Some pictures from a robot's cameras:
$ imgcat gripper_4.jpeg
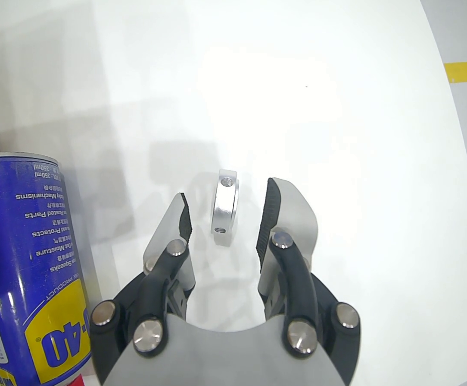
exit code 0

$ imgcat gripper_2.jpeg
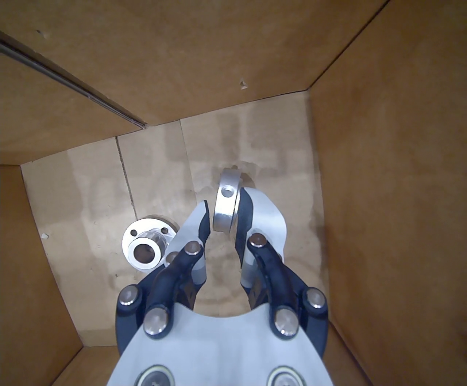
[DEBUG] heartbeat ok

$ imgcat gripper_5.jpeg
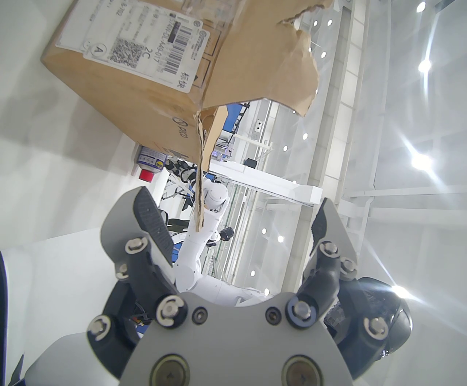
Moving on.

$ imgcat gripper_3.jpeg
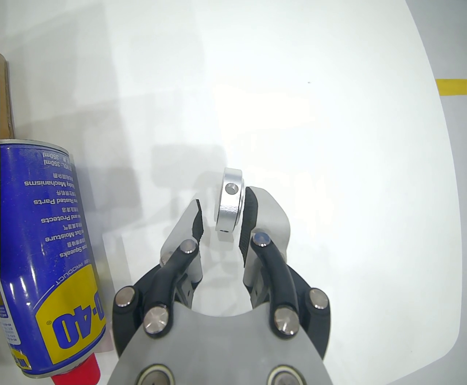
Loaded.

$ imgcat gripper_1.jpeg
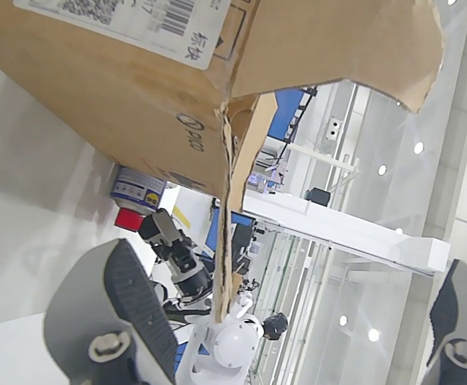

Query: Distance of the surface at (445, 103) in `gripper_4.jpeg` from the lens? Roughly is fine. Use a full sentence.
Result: The depth at the surface at (445, 103) in `gripper_4.jpeg` is 200 mm.
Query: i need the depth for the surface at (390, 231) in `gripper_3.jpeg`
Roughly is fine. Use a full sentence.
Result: Along the camera's viewing axis, the surface at (390, 231) in `gripper_3.jpeg` is 173 mm out.
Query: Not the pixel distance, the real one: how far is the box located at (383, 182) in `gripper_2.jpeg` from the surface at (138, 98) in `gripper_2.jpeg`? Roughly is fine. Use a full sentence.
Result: distance from the box located at (383, 182) in `gripper_2.jpeg` to the surface at (138, 98) in `gripper_2.jpeg` is roughly 150 mm
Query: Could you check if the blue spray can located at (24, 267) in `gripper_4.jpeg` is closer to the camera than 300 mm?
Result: Yes.
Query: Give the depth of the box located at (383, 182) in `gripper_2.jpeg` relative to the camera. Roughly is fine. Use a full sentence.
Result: Along the camera's viewing axis, the box located at (383, 182) in `gripper_2.jpeg` is 94 mm out.
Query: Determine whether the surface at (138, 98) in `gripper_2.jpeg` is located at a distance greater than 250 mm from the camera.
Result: No.
